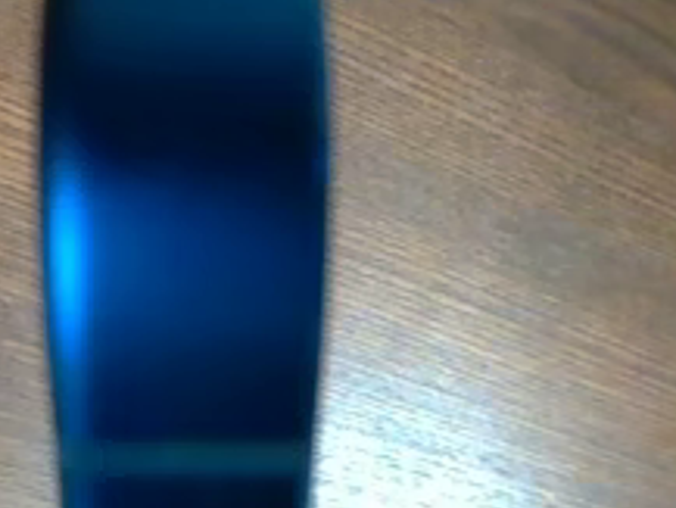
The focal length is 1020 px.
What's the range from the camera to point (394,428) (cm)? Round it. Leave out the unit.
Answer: 28
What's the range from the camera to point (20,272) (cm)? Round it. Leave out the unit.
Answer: 23
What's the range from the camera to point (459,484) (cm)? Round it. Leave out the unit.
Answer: 30
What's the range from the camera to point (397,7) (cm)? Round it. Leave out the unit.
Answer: 24
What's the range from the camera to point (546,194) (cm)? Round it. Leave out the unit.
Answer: 28
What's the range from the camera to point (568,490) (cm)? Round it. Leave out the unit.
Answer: 31
